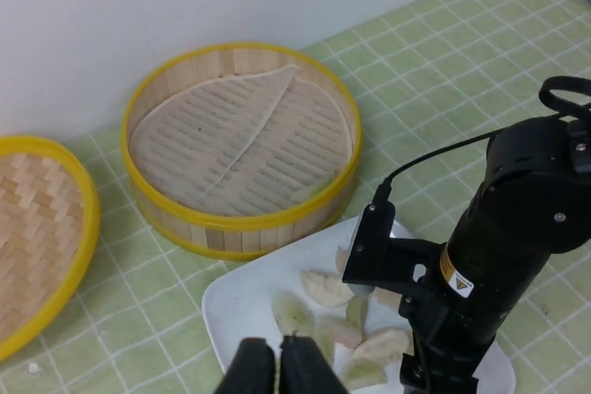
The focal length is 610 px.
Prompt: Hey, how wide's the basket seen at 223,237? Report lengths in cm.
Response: 25.5 cm

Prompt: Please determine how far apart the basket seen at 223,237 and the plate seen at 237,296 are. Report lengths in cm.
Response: 6.0 cm

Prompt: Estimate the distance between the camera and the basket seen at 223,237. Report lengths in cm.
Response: 60.0 cm

